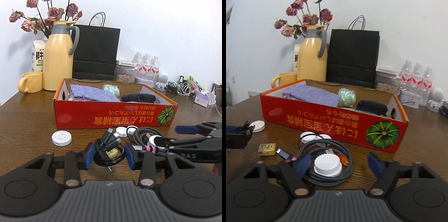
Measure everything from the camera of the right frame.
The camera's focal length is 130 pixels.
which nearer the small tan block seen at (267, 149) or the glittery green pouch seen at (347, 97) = small tan block
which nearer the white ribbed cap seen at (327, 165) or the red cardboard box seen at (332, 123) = white ribbed cap
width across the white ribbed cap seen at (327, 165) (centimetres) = 4
